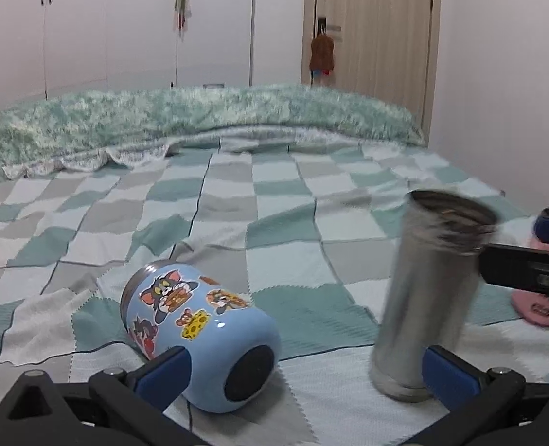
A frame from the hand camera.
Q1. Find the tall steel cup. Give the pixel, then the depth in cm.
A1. (431, 295), 20.1 cm

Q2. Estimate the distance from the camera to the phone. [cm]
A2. Not in the image.

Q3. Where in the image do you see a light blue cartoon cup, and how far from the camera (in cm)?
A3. (198, 324), 21.8 cm

